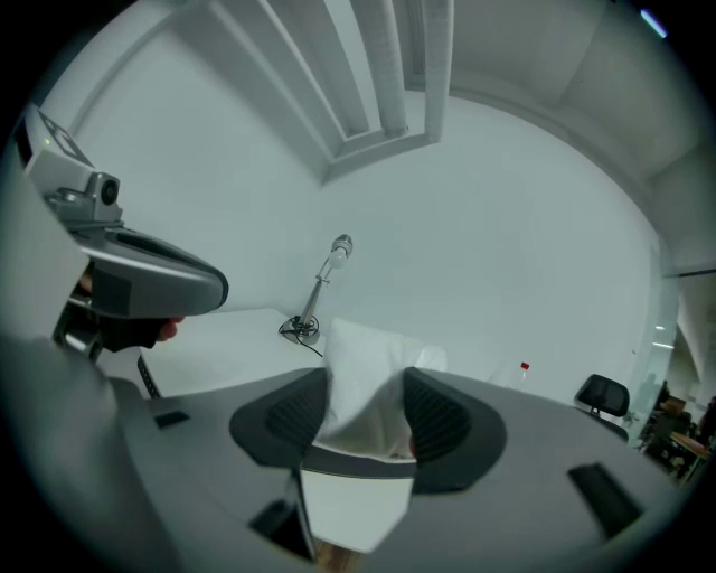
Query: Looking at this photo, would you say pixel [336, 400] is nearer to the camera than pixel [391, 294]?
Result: yes
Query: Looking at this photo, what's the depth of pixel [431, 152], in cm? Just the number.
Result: 67.4
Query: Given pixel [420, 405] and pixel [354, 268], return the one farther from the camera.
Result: pixel [354, 268]
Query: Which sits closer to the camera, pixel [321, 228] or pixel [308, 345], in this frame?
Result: pixel [308, 345]
